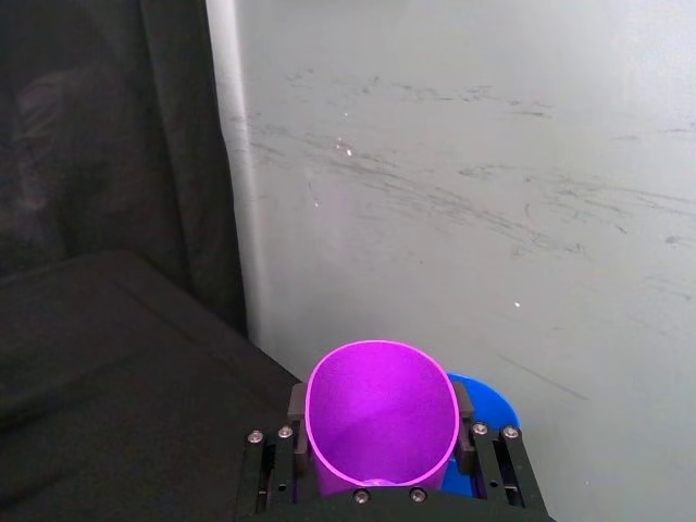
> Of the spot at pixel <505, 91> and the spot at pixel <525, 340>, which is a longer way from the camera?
spot at pixel <525, 340>
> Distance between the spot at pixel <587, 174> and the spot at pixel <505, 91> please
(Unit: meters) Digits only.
0.132
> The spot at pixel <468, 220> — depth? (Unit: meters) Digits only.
0.580
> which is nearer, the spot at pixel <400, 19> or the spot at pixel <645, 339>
spot at pixel <645, 339>
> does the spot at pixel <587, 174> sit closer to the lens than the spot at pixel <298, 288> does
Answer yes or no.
yes
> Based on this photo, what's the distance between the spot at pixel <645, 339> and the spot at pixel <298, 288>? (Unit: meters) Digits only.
0.659
